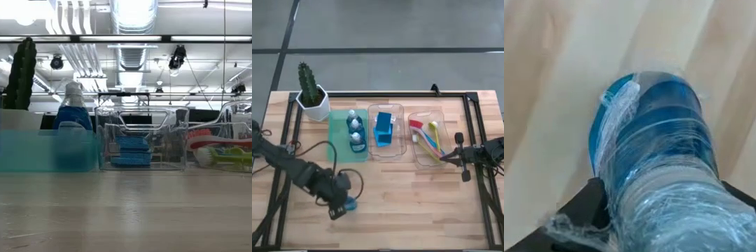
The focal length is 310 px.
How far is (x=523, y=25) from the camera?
0.23 metres

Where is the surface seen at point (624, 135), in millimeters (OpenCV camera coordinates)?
(-2, 3, 116)

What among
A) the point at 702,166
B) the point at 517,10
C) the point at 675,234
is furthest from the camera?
the point at 517,10

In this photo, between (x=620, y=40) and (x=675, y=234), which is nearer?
(x=675, y=234)

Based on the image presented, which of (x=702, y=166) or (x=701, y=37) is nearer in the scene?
(x=702, y=166)

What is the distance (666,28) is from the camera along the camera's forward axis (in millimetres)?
254

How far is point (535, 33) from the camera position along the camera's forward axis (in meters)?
0.23

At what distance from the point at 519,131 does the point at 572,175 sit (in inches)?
2.04

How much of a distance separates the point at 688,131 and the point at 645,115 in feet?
0.06

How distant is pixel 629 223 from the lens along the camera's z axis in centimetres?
7.6

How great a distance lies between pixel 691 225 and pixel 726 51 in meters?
0.23

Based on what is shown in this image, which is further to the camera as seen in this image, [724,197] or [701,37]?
[701,37]

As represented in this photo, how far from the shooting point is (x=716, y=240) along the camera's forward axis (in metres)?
0.07

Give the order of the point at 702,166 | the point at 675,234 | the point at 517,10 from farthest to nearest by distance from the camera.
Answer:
the point at 517,10
the point at 702,166
the point at 675,234

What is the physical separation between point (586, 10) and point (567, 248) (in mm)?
208

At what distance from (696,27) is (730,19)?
0.108 feet

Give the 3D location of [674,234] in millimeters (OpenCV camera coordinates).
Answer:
(10, 23, 67)

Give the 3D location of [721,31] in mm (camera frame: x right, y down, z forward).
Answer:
(78, -80, 267)

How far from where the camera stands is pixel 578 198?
0.09 m

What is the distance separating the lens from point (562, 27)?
0.763 ft

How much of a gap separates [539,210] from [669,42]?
168 millimetres

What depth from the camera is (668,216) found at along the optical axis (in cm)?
7.0

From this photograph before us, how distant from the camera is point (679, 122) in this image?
0.11m
